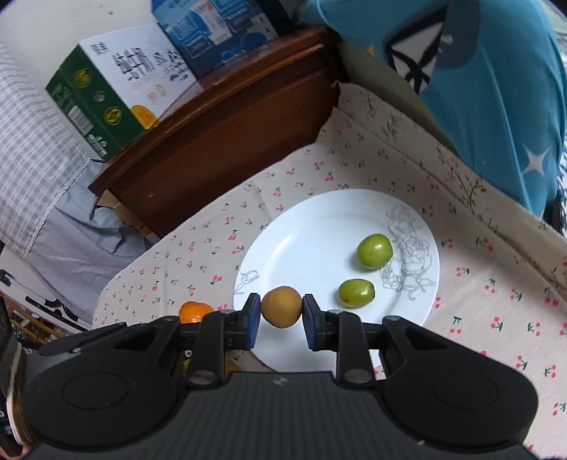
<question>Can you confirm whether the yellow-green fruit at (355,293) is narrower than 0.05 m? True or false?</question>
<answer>true</answer>
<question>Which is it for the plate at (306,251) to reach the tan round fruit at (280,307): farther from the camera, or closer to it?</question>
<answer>closer</answer>
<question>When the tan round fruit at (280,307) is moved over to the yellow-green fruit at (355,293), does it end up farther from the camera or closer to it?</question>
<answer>farther</answer>
